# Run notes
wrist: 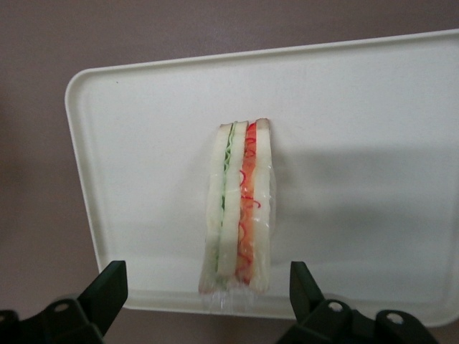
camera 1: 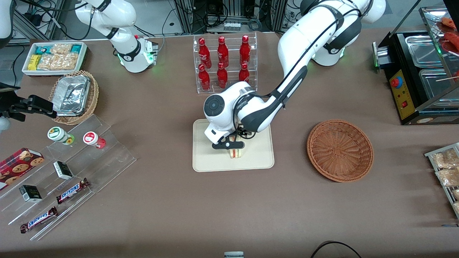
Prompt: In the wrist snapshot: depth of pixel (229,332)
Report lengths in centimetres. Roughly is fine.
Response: 32

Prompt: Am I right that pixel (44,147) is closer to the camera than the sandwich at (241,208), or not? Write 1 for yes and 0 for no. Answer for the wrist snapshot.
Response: 0

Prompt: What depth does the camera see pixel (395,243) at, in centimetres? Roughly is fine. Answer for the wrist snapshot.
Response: 27

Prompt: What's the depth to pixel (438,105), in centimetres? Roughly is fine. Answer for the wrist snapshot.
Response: 23

